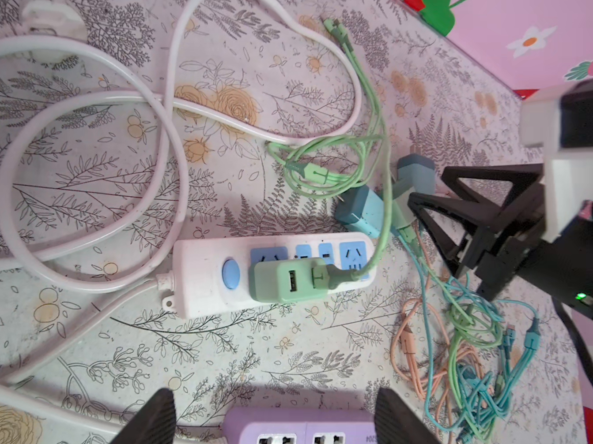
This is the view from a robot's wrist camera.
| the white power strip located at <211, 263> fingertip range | 12.4 centimetres. |
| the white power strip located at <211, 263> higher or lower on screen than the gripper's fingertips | Higher. |
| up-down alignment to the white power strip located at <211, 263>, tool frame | 2.3 centimetres down. |
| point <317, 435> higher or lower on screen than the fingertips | Lower. |
